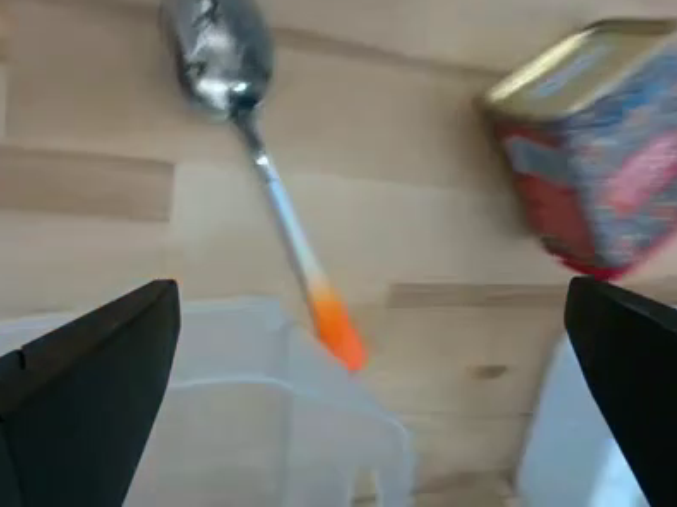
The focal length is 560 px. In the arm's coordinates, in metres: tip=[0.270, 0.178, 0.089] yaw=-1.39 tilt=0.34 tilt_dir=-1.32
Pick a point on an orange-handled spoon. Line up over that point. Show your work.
Orange-handled spoon: pixel (290, 225)
Going straight down, the gripper lands at: (257, 170)
Error right in the picture ~ 0.012 m
Error up in the picture ~ -0.023 m
Picture right, in the arm's axes = (cos(yaw), sin(yaw)) = (cos(-1.39), sin(-1.39)) = (0.180, -0.984)
Picture up, in the arm's axes = (-sin(yaw), cos(yaw)) = (0.984, 0.180)
Move = error right * picture right + error up * picture up = 0.012 * (0.180, -0.984) + (-0.023) * (0.984, 0.180) = (-0.020, -0.016) m
Goal = tip + move = (0.270, 0.178) + (-0.020, -0.016) = (0.250, 0.162) m
Distance to move = sqrt((-0.020)**2 + (-0.016)**2) = 0.026 m
Already lined up (within 0.02 m)? 0.026 >= 0.02, so no
